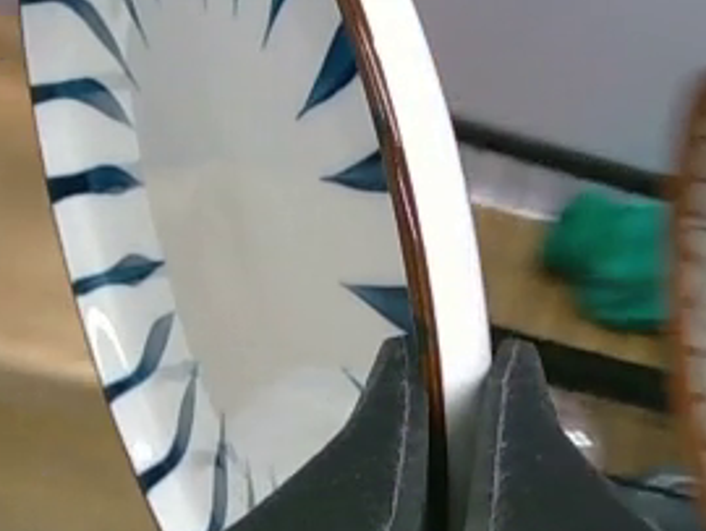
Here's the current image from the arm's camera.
Can you tell how far the surface at (628,255) is from the camera? I need it in m.

In this image, the depth of the surface at (628,255) is roughly 0.660 m.

Can you tell how far the surface at (409,485) is from the camera? I need it in m.

In this image, the depth of the surface at (409,485) is roughly 0.094 m.

Can you tell how far the surface at (210,37) is from the camera? I need it in m.

In this image, the depth of the surface at (210,37) is roughly 0.206 m.

Can you tell how far the surface at (124,482) is from the camera? I need it in m.

In this image, the depth of the surface at (124,482) is roughly 0.609 m.

Can you tell how far the surface at (118,234) is from the camera? I need it in m.

In this image, the depth of the surface at (118,234) is roughly 0.270 m.

Can you tell how far the surface at (702,357) is from the camera? I need it in m.

In this image, the depth of the surface at (702,357) is roughly 0.416 m.

